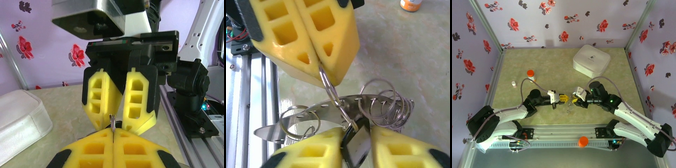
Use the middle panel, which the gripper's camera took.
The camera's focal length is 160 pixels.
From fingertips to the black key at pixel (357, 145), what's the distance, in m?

0.008

